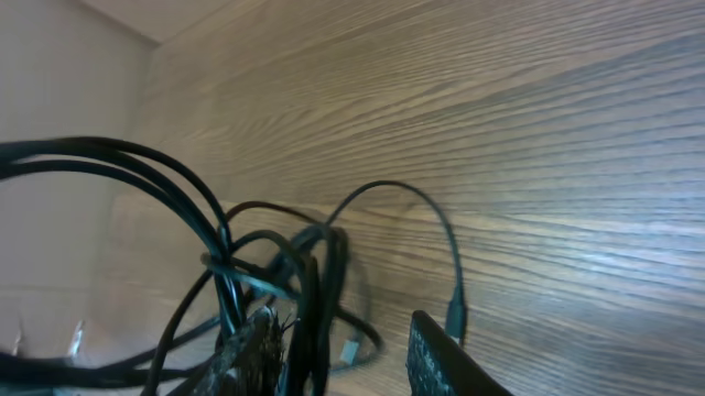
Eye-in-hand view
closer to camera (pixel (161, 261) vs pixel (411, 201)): pixel (411, 201)
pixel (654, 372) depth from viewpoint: 199 mm
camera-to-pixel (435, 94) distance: 331 mm
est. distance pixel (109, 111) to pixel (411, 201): 849 mm
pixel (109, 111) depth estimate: 851 mm
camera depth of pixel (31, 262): 748 mm
